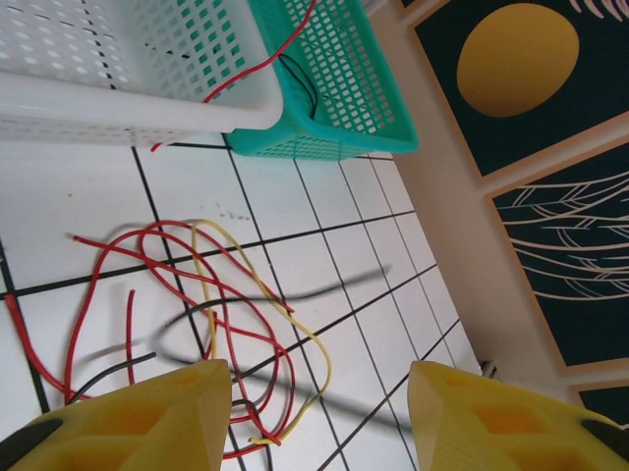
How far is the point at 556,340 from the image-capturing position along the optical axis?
0.647 metres

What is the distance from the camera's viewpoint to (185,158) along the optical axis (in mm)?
335

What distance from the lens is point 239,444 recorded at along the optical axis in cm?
27.7

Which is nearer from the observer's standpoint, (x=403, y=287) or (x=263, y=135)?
(x=263, y=135)

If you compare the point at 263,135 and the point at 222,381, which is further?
the point at 263,135

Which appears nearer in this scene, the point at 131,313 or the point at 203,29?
the point at 131,313

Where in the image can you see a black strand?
(302, 79)

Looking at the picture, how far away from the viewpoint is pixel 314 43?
540 millimetres

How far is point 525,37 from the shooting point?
62.3 cm

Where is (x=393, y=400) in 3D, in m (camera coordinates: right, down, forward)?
(0.091, 0.184, 0.436)

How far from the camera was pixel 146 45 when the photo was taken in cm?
32.2

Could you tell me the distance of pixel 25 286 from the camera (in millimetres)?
215

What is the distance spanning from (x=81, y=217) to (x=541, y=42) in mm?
695

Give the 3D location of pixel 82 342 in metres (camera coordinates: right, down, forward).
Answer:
(-0.135, 0.062, 0.225)

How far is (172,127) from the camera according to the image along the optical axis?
206mm

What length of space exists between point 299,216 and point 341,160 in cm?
15.8

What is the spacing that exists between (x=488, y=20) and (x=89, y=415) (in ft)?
2.565

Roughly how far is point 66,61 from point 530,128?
0.647 metres
